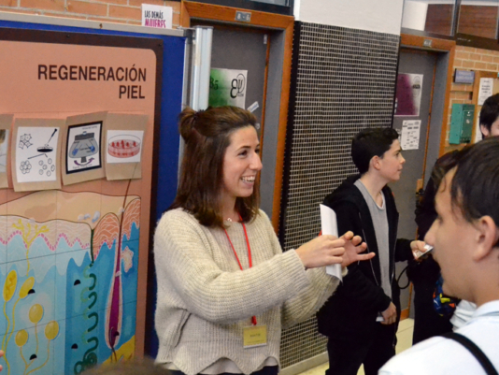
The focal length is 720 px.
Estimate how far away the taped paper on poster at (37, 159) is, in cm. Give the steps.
Edge pixels: (36, 118), (36, 191)
Physical size ≈ 26.3 cm
Size in pixels = 191 - 118 = 73 px
Distance = focal length · physical size / size in pixels = 720 · 26.3 / 73 = 259.4 cm
